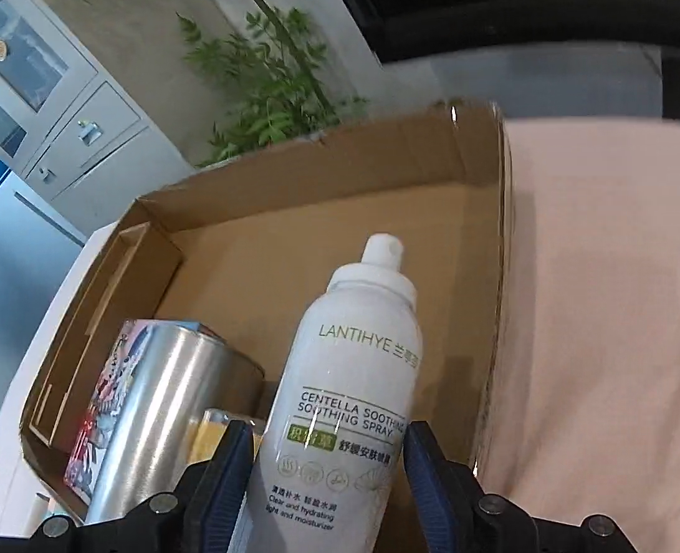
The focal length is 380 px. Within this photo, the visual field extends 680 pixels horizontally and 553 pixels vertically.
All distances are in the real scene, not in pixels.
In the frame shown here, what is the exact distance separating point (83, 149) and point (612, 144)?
1143mm

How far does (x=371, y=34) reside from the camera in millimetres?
559

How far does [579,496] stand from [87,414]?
0.430m

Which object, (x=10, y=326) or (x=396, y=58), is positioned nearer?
(x=396, y=58)

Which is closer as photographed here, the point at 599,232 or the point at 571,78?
the point at 599,232

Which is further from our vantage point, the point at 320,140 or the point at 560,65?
the point at 560,65

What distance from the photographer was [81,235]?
134.6 centimetres

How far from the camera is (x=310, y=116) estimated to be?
0.815m

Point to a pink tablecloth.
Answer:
[639,333]

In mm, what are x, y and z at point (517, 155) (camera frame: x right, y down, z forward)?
(163, -117, 319)

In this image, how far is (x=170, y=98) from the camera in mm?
757

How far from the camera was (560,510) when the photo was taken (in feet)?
0.492

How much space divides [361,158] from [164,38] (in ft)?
2.492

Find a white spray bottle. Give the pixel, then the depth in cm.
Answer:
(328,457), 9.9 cm

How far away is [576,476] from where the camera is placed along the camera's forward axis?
6.18 inches

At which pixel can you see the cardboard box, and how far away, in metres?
[328,196], 0.368 metres

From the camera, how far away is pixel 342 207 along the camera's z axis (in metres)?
0.355

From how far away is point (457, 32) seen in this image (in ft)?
1.640

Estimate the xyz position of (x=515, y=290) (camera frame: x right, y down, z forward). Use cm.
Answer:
(12.0, 0.7, 24.4)

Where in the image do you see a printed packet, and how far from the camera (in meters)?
[110, 395], 0.310 meters

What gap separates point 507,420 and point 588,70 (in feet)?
2.786
